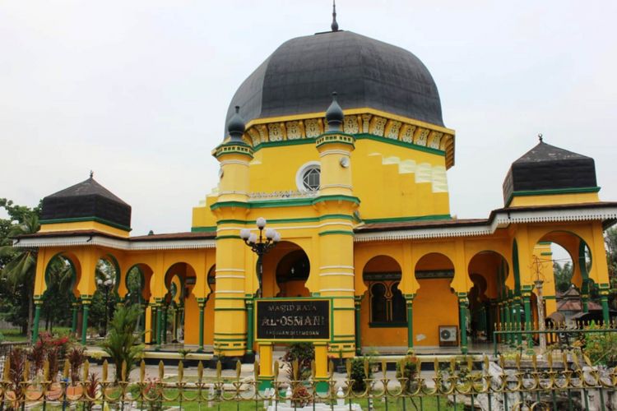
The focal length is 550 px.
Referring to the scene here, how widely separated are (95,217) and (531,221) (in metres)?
14.1

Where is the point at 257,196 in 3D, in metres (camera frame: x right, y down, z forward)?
(-1.61, -0.30, 17.36)

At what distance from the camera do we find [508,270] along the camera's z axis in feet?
56.7

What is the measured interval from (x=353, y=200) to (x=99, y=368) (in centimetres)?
957

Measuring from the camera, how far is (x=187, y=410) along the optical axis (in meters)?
11.0

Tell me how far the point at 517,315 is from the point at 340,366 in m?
5.19

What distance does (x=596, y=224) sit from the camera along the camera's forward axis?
15.2 m

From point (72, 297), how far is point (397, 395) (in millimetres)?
19480

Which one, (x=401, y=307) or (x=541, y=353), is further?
(x=401, y=307)

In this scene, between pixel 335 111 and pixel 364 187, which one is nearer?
pixel 335 111

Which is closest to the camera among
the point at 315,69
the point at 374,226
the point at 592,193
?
the point at 592,193

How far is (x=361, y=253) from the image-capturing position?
715 inches

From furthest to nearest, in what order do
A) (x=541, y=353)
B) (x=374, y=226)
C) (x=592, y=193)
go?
(x=374, y=226)
(x=592, y=193)
(x=541, y=353)

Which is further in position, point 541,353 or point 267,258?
point 267,258

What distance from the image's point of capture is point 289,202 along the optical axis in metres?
16.9

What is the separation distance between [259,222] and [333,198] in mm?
4139

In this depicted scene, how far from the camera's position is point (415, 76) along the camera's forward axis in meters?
22.8

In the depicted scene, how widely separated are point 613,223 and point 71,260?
1824 cm

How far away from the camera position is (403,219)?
1984cm

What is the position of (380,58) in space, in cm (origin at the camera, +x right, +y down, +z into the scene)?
(291, -593, 2231)

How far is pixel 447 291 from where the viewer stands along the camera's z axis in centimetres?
1934

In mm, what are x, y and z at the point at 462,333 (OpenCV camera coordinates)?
(4635, 3844, 16609)

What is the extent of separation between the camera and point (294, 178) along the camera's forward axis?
68.5 feet
